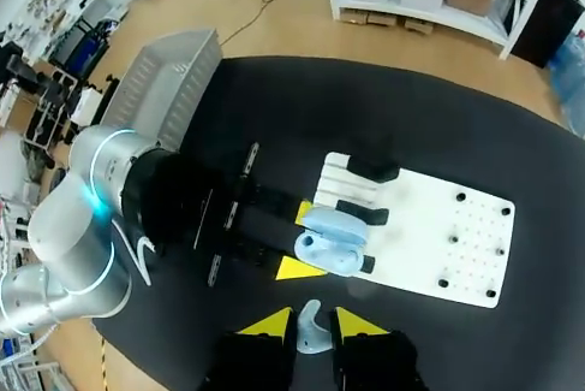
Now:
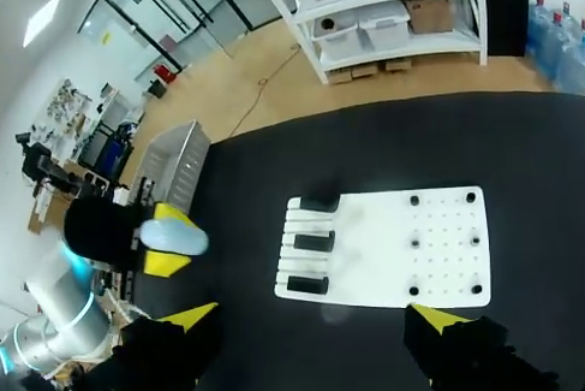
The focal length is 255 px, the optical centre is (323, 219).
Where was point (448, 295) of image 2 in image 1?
[468, 292]
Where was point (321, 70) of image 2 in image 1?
[336, 4]
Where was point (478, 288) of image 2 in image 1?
[492, 292]
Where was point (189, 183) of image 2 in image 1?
[190, 99]
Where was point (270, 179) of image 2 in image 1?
[303, 121]
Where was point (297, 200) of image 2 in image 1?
[342, 157]
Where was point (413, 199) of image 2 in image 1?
[461, 195]
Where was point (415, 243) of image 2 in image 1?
[453, 239]
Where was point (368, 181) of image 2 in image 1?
[417, 159]
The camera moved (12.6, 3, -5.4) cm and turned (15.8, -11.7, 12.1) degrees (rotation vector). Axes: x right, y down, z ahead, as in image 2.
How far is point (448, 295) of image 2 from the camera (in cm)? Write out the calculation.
Same point in image 1: (468, 292)
Lens distortion: too large to triangulate
Depth by eye ≈ 27.2 cm
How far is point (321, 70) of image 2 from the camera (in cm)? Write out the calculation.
Same point in image 1: (336, 4)
Lens distortion: too large to triangulate
Depth by eye ≈ 154.1 cm
